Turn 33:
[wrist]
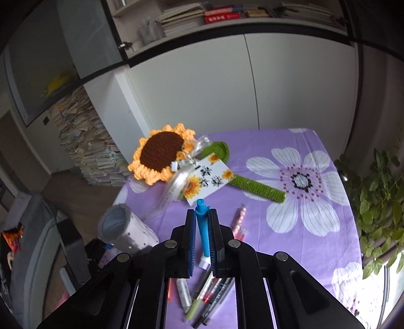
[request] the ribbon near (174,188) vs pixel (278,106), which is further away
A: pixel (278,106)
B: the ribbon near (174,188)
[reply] A: pixel (278,106)
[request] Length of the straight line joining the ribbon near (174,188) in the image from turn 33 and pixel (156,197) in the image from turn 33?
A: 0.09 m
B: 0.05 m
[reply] A: 0.09 m
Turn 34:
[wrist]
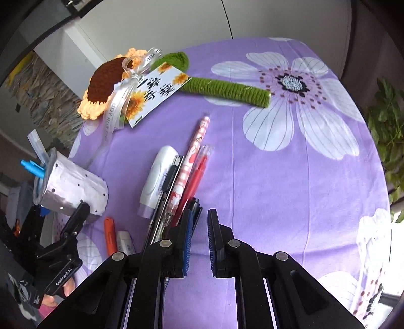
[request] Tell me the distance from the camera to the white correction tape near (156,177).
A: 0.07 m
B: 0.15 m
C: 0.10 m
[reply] B: 0.15 m
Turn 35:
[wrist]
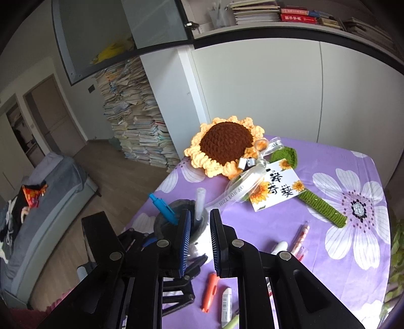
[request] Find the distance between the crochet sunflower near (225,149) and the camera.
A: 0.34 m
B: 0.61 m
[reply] A: 0.34 m
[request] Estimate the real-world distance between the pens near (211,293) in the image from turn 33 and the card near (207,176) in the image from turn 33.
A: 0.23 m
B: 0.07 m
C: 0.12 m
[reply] A: 0.23 m
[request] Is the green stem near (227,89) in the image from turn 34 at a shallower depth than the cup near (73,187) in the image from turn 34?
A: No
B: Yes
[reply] A: No
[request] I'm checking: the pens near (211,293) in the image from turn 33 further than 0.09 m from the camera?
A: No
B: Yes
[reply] B: Yes
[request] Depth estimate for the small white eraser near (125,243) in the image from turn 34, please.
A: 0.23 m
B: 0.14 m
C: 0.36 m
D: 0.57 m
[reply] B: 0.14 m
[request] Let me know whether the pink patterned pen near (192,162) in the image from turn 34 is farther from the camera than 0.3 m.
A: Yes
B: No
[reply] B: No
